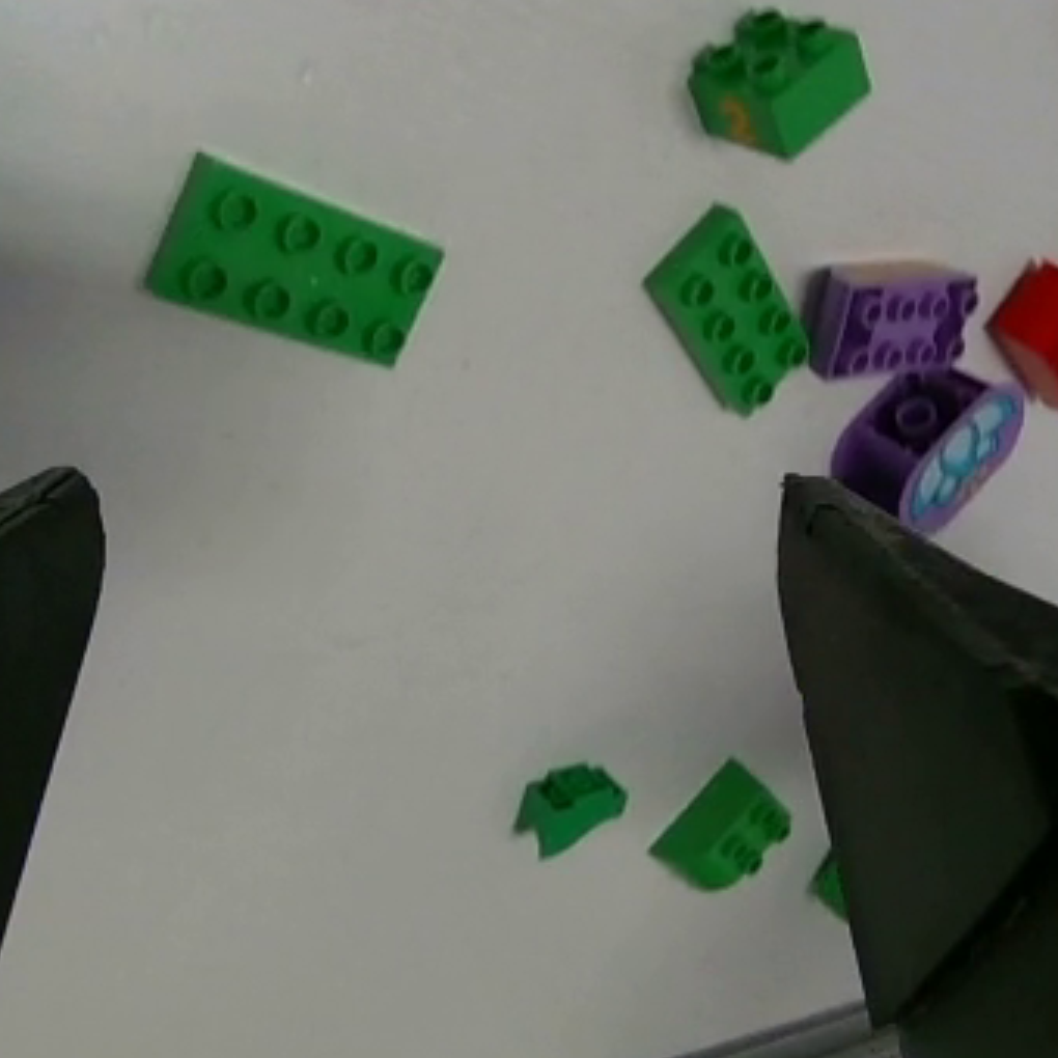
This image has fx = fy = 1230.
(1) Suppose the green lego at (x=262, y=256) was accidentally set down in the red lego at (x=1050, y=328)'s spot. To return it, should it go right or left in this view?
[a] right
[b] left
Solution: [b]
(2) If this photo were flipped vertically, which side would the red lego at (x=1050, y=328) be on, left or right?
[a] left
[b] right
Solution: [b]
(3) With only the camera's flash lighting them and equally reflective surfaces, which should I tell someone will look brighter, the red lego at (x=1050, y=328) or the green lego at (x=262, y=256)?
[a] the green lego
[b] the red lego
Solution: [a]
